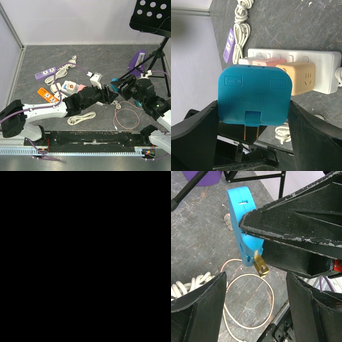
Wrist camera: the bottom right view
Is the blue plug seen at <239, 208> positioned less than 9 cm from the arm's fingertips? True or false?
true

